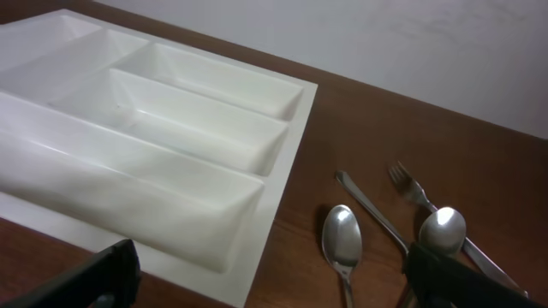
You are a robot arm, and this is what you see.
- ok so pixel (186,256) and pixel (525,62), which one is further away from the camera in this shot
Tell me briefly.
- It would be pixel (525,62).
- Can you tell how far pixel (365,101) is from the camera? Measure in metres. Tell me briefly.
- I'd estimate 0.521 m.
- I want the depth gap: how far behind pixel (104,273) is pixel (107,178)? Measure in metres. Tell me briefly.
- 0.205 m.
